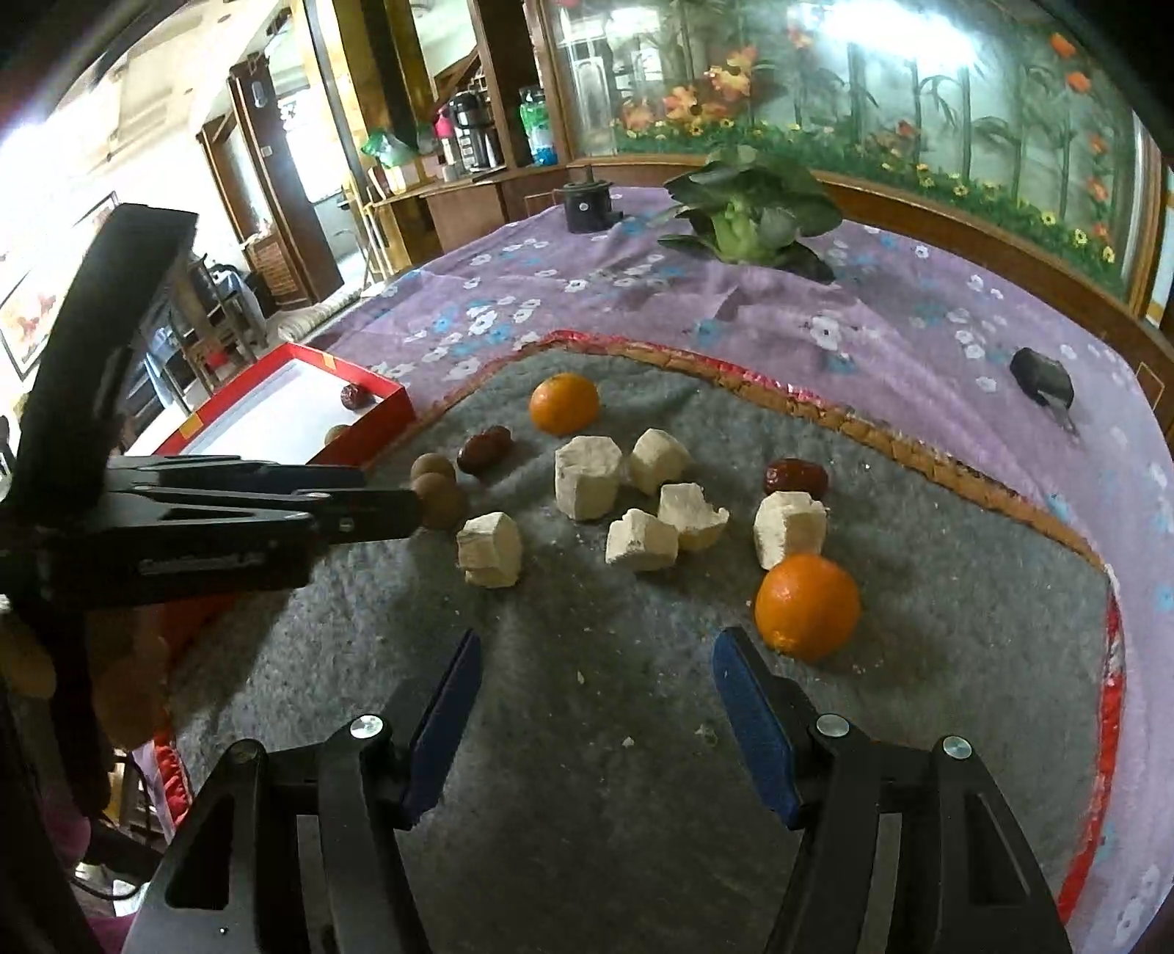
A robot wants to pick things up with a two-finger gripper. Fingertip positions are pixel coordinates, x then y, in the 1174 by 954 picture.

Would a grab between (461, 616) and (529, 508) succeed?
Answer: Yes

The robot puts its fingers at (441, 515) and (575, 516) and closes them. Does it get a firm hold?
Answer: No

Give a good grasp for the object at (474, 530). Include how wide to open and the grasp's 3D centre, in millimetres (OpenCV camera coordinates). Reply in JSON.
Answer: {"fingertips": [[446, 562], [549, 558]], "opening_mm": 43, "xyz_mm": [-38, 15, 174]}

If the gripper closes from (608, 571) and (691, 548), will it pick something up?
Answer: No

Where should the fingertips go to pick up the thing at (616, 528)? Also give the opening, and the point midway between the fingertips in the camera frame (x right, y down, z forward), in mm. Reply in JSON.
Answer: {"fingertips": [[634, 611], [661, 514]], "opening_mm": 44, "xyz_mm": [21, 14, 165]}

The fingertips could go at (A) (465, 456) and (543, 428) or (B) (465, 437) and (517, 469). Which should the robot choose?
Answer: B

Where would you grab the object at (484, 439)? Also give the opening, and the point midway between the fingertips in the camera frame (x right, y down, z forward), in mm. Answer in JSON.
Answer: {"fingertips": [[464, 437], [513, 473]], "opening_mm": 44, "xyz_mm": [-52, -33, 218]}

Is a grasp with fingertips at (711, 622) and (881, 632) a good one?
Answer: Yes

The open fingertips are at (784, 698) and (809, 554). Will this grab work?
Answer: No

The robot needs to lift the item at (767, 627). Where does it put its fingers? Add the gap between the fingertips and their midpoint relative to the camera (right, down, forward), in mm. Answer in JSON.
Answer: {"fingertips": [[733, 579], [865, 663]], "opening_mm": 56, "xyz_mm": [71, 34, 140]}

